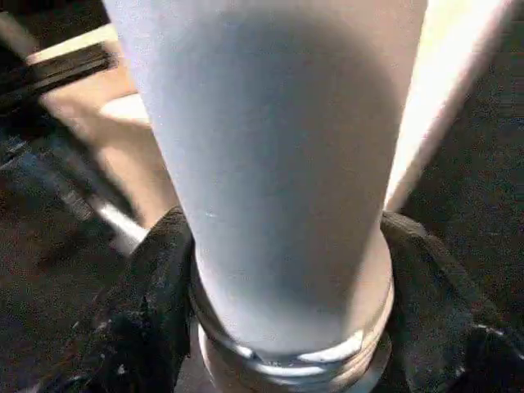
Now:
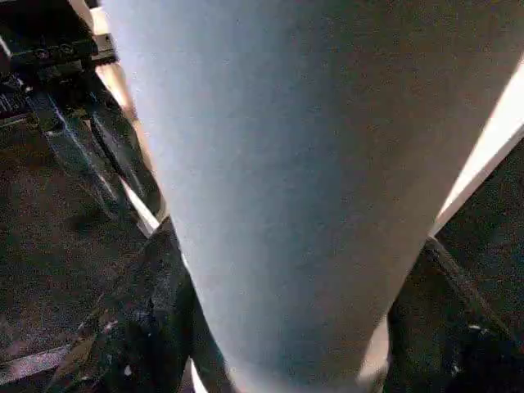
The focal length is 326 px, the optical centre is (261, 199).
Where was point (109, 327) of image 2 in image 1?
on the gripper
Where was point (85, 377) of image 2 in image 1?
on the gripper
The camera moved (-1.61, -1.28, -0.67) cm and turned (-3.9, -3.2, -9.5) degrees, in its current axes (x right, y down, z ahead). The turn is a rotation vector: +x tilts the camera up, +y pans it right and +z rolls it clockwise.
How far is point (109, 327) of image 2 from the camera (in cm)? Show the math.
Match in image 1: it moves with the camera, so can't triangulate
Estimated depth ≈ 6.2 cm
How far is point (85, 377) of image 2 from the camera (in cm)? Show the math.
Match in image 1: it moves with the camera, so can't triangulate
Estimated depth ≈ 5.4 cm
